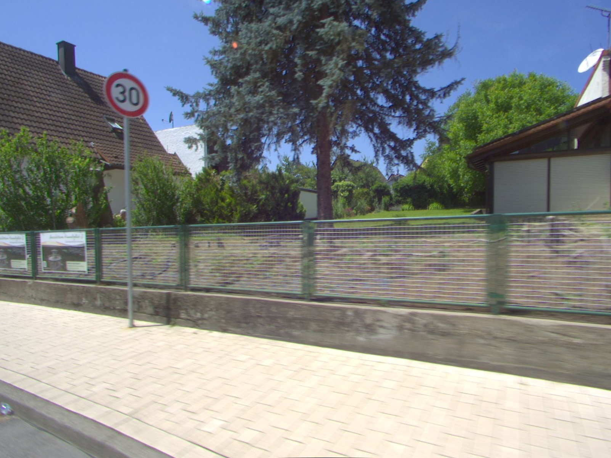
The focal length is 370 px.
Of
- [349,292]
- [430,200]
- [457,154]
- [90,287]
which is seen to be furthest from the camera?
[430,200]

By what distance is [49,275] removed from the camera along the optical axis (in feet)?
25.1

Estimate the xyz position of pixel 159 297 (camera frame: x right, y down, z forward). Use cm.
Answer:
(-211, 97, 555)

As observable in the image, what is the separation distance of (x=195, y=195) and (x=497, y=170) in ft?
38.3

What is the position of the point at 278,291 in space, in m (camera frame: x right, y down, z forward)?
(-0.35, 0.77, 4.88)

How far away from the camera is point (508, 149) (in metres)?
13.8

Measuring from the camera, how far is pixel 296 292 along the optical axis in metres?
4.61

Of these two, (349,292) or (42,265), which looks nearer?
(349,292)

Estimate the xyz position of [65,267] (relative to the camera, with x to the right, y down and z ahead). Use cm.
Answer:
(-431, 67, 696)

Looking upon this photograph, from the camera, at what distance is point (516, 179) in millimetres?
14050

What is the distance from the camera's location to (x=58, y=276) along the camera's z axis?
279 inches

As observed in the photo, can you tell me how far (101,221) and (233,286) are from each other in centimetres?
843

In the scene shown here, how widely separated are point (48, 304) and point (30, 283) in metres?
0.69

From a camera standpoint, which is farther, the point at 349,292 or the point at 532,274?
the point at 349,292

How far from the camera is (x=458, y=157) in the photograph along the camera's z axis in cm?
2510

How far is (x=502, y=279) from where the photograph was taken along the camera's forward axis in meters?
3.81

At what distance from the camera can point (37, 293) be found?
7314 millimetres

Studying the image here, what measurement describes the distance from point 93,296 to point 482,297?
5.97 m

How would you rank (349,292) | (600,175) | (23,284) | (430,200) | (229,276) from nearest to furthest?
(349,292) → (229,276) → (23,284) → (600,175) → (430,200)

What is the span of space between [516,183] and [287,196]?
9.03 meters

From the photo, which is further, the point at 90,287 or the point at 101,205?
the point at 101,205

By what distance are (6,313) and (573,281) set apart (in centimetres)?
827

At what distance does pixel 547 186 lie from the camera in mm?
13557
